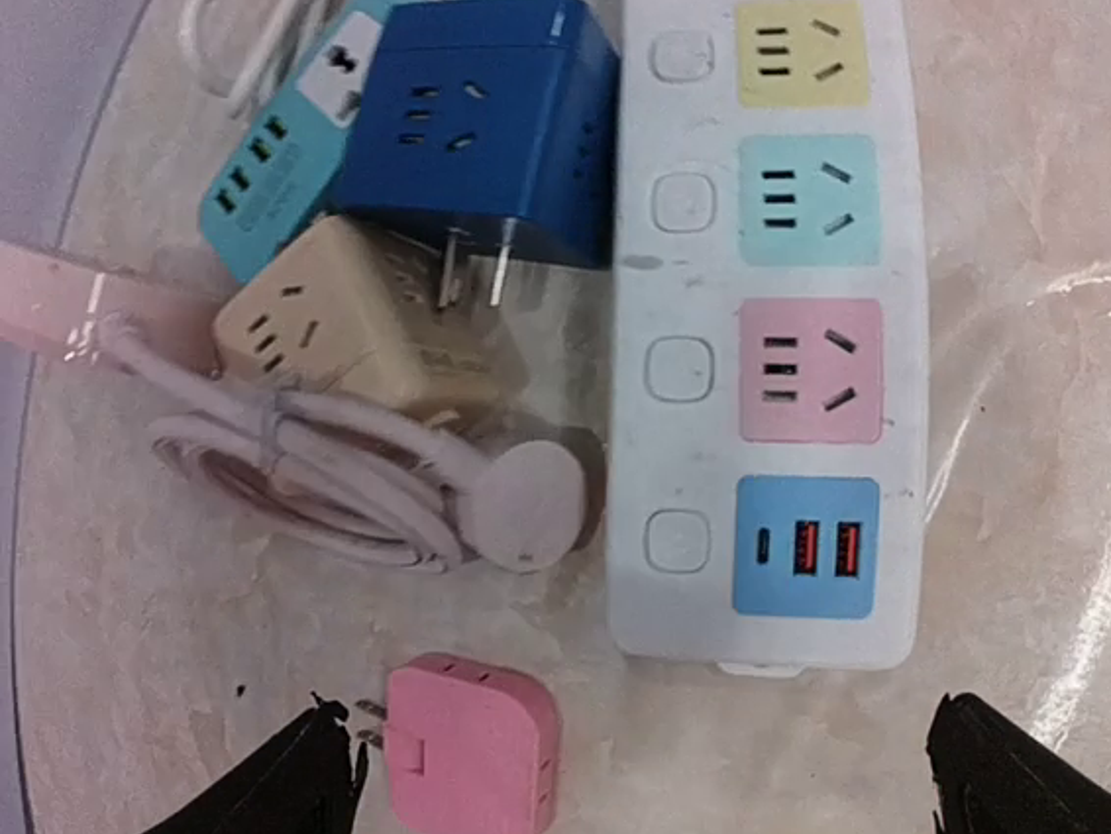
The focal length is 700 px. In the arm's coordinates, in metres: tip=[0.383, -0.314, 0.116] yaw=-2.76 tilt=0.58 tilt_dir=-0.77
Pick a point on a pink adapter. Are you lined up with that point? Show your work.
Pink adapter: at (468, 742)
Where the gripper would land: (713, 630)
Error right in the picture ≈ -0.079 m
Error up in the picture ≈ -0.046 m
Picture right, in the arm's axes = (cos(yaw), sin(yaw)) = (cos(-2.76), sin(-2.76)) = (-0.928, -0.372)
Picture up, in the arm's axes = (-sin(yaw), cos(yaw)) = (0.372, -0.928)
Move = error right · picture right + error up · picture up = -0.079 · (-0.928, -0.372) + (-0.046) · (0.372, -0.928) = (0.056, 0.072) m
Target = tip + move = (0.383, -0.314) + (0.056, 0.072) = (0.439, -0.242) m
Distance to move = √(0.056² + 0.072²) = 0.091 m
Lined up (within 0.02 m)? 0.091 ≥ 0.02, so no
